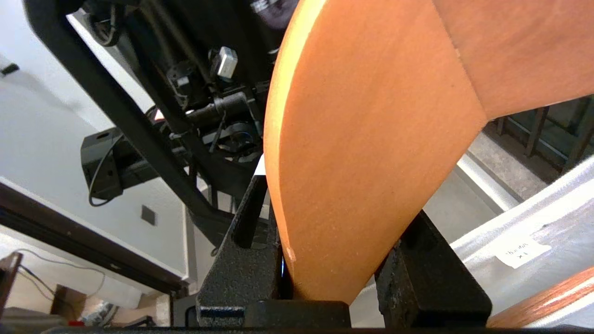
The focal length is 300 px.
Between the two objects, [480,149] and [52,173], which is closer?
[480,149]

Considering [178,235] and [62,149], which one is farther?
[178,235]

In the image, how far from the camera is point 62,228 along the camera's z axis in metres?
1.442

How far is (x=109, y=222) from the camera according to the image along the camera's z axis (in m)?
1.567

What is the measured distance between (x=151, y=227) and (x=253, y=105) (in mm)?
1500

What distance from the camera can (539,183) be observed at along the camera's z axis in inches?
38.72

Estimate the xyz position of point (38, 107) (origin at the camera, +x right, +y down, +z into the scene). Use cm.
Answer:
(-134.6, -28.6, 155.0)

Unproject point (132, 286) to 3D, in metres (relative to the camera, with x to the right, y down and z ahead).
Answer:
(-1.023, 0.751, 1.824)

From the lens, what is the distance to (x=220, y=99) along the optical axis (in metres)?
0.601

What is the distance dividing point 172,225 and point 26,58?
115.4 centimetres

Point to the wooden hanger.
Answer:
(371, 139)

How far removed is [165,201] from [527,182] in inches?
76.88

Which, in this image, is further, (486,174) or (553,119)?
(486,174)

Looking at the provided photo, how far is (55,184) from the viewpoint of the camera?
56.24 inches

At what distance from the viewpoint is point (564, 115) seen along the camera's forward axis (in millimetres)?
820

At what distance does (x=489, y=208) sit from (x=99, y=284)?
79.20 inches

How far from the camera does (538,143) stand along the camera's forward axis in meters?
0.963

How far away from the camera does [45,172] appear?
141.4 cm
